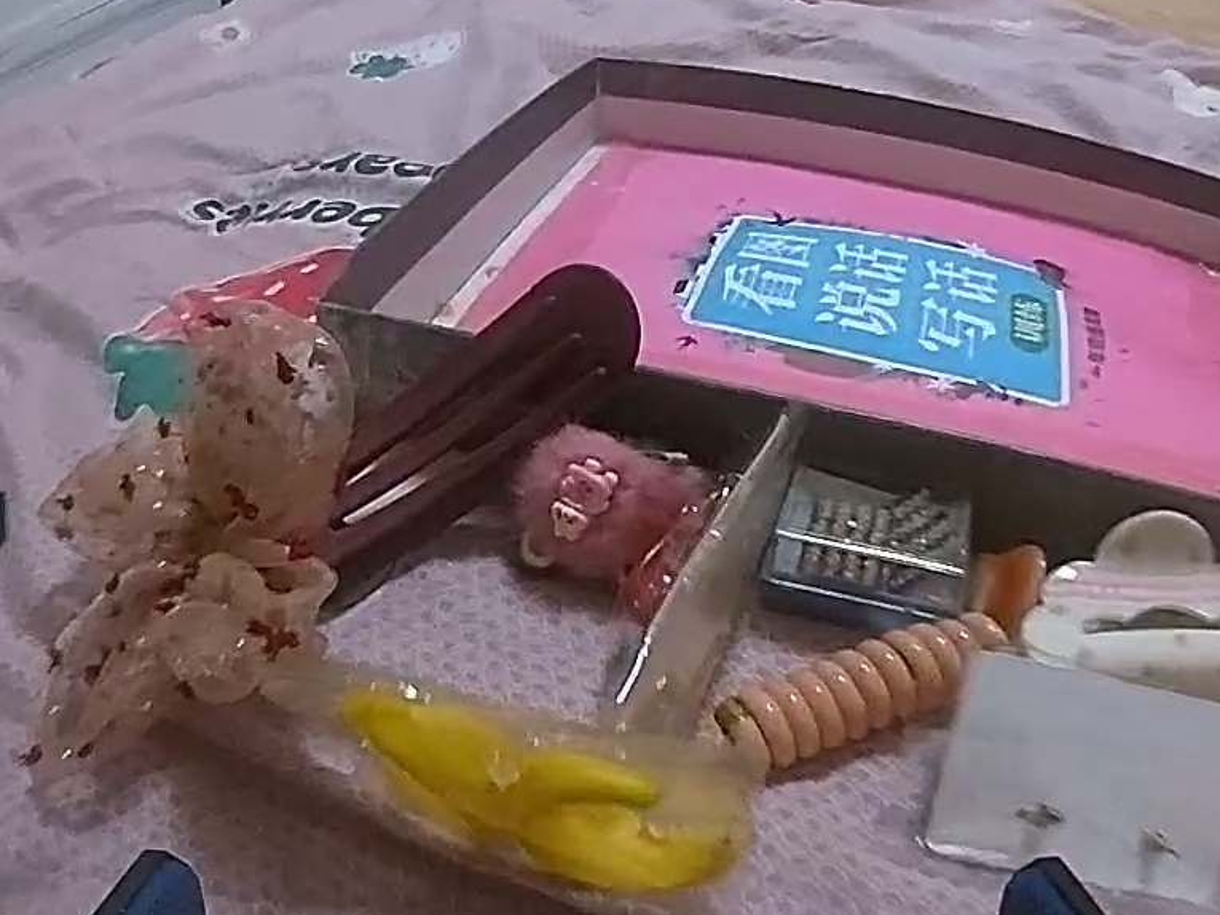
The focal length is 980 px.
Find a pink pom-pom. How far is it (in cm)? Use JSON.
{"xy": [598, 501], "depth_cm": 20.8}
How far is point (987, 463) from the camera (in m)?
0.203
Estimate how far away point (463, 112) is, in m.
0.404
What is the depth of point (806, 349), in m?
0.287
